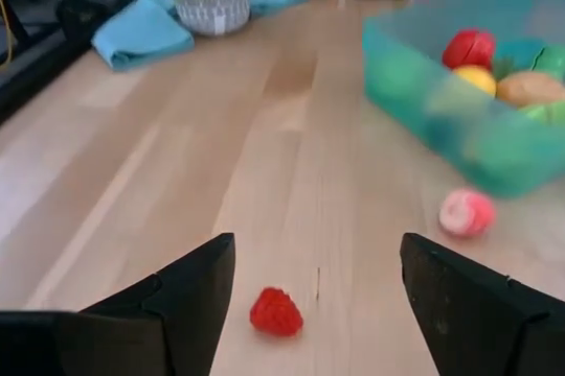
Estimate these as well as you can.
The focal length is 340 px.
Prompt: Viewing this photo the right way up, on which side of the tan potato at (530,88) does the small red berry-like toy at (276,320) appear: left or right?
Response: left

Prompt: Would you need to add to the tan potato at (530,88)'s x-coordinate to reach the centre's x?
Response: no

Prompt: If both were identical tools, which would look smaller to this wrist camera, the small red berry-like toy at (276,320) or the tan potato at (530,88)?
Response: the tan potato

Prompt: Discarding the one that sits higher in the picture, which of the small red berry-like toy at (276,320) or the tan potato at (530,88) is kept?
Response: the small red berry-like toy

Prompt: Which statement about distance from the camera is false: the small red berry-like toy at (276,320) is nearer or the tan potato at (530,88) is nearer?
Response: the tan potato is nearer

